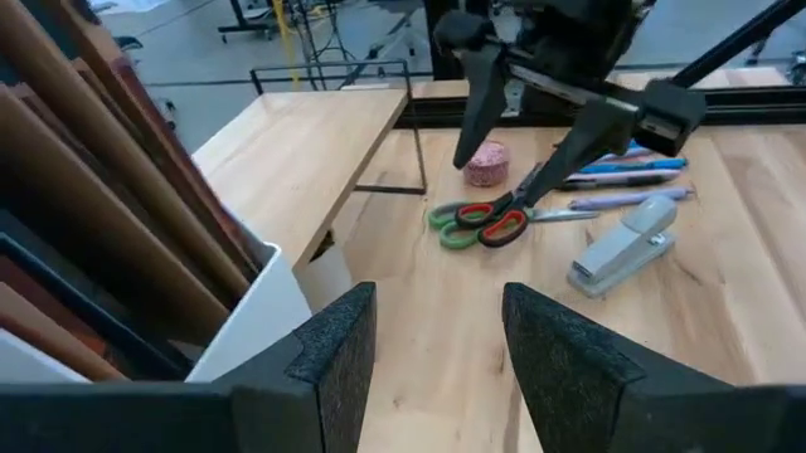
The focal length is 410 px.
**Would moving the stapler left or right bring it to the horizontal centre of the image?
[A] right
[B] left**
B

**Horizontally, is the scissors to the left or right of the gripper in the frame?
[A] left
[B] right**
B

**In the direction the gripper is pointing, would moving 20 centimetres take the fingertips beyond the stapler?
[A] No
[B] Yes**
A

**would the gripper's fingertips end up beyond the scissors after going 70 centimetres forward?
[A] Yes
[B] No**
A

